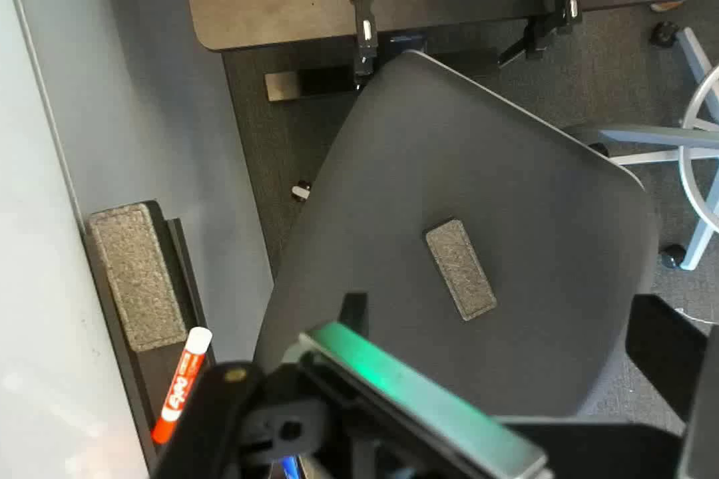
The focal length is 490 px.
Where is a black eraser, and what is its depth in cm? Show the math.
Location: (461, 269)
Edges: (440, 223), (481, 314)
Size in the image = sqrt((481 - 440)^2 + (314 - 223)^2) = 100 px
Actual size ≈ 13.4 cm
Distance from the camera = focal length * actual size / size in the image = 490 * 13.4 / 100 = 65.7 cm
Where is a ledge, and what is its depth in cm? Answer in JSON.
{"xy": [154, 369], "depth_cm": 45.3}
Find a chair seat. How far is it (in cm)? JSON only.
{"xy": [512, 165], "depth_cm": 61.4}
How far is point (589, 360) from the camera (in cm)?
65.6
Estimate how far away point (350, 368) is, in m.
0.100
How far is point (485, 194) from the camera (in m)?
0.620
